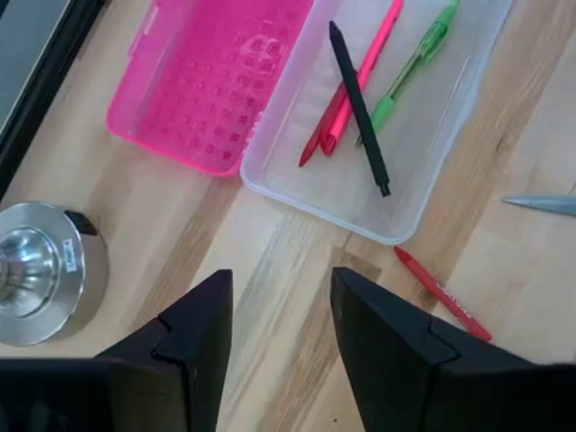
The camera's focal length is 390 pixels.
Is the black pen at column 357, row 109 within 10 centimetres of the gripper fingertips along a straight line?
Answer: no
To align with the stationary gripper, must the tray at column 408, row 144 move right?
Answer: no
left or right: which way must the red pencil at column 444, row 294 shift to be centred horizontally in the frame?
Answer: left
In the image, is the tray at column 408, row 144 up or down from the red pencil at column 444, row 294?
Answer: up
Does the gripper overshoot the red pencil at column 444, row 294 with its fingertips when it advances 10 centimetres in its pointing direction?
Answer: no
